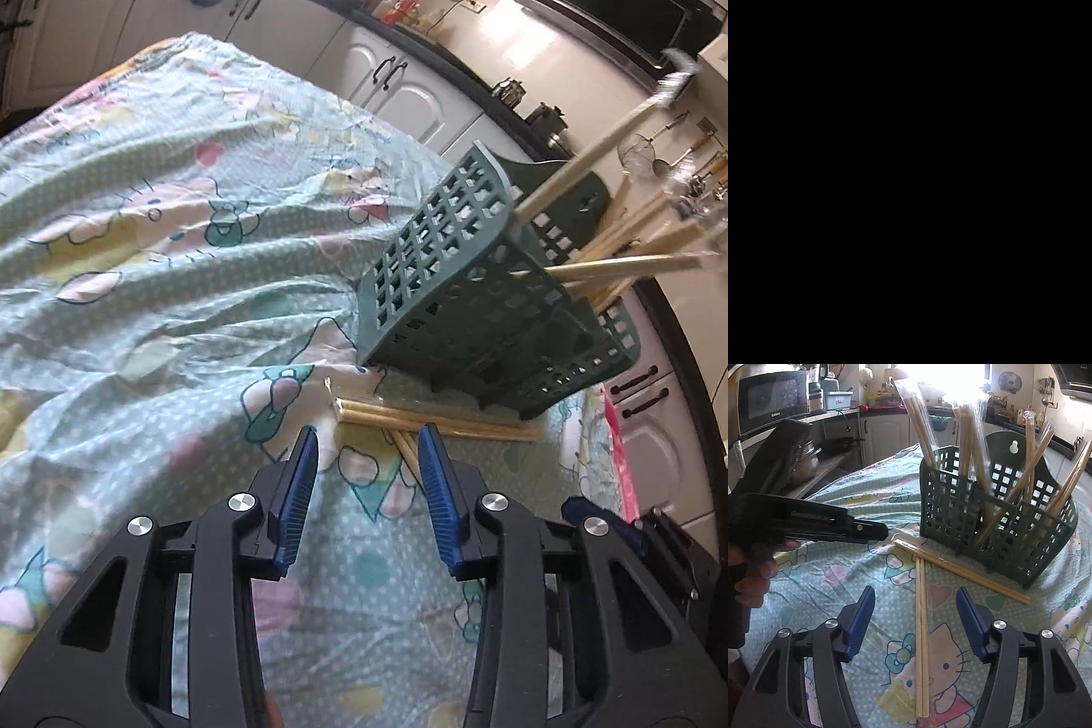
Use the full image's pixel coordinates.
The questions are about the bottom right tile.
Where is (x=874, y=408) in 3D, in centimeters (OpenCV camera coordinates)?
(-31.6, -115.5, 107.9)

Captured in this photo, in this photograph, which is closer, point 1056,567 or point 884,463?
point 1056,567

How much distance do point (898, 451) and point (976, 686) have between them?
160.3cm

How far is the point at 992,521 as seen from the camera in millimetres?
169

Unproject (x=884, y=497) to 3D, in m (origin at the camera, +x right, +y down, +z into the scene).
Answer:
(-0.051, -0.093, 0.324)

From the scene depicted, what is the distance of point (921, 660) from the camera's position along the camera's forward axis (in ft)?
0.44

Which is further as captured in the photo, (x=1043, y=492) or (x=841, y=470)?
(x=841, y=470)

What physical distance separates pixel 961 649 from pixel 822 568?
19.5 centimetres

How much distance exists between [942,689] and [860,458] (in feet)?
5.40

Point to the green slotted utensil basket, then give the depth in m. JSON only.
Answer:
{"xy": [998, 520], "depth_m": 0.164}

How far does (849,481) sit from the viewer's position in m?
0.40

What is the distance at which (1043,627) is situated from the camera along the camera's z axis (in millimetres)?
140

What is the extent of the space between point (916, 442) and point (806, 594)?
1.48 metres

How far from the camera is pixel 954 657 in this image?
0.440 feet

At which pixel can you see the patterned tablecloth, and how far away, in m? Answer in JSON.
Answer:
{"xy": [973, 686], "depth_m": 0.111}

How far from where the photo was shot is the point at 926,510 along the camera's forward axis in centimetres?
21.7

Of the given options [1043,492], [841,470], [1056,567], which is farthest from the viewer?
[841,470]

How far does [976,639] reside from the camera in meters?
0.07

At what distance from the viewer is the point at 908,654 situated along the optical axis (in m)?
0.14
